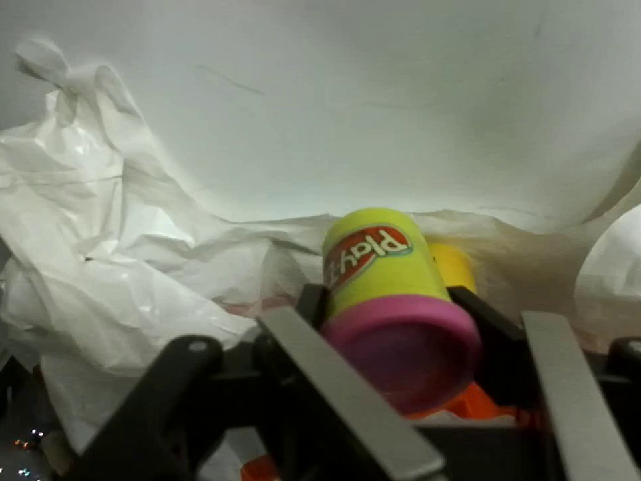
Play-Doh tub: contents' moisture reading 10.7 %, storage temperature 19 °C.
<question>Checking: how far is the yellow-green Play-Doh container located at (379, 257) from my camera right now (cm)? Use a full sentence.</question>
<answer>Measured from the camera, the yellow-green Play-Doh container located at (379, 257) is 14.5 cm away.</answer>
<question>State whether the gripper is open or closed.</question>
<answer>The gripper is open, with its jaws apart around a tub.</answer>
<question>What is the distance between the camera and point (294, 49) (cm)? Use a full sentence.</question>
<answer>The distance from the camera to point (294, 49) is 18.8 cm.</answer>
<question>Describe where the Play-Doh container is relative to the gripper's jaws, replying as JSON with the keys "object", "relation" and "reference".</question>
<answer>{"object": "Play-Doh container", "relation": "between", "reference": "gripper jaws"}</answer>
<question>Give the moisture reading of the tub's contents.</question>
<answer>10.7 %</answer>
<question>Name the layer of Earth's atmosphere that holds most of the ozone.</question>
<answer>The stratosphere</answer>
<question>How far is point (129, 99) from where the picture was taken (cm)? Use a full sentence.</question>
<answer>In camera coordinates, point (129, 99) has a depth of 21.2 cm.</answer>
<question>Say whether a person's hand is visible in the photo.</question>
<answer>No, no hand is visible.</answer>
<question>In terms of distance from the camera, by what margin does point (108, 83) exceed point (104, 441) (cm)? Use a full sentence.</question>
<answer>The additional distance from the camera to point (108, 83), beyond point (104, 441), is 12.7 cm.</answer>
